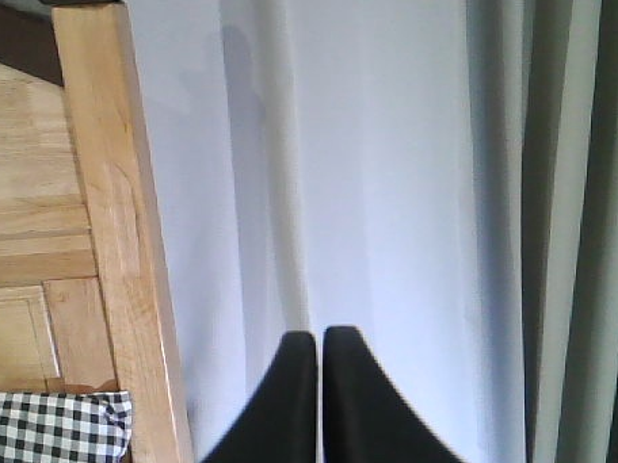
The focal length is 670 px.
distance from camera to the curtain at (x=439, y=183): 849 millimetres.
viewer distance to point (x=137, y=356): 794 millimetres.
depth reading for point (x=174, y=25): 815 millimetres.
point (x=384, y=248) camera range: 876 millimetres.
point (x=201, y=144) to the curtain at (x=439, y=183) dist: 309 millimetres.
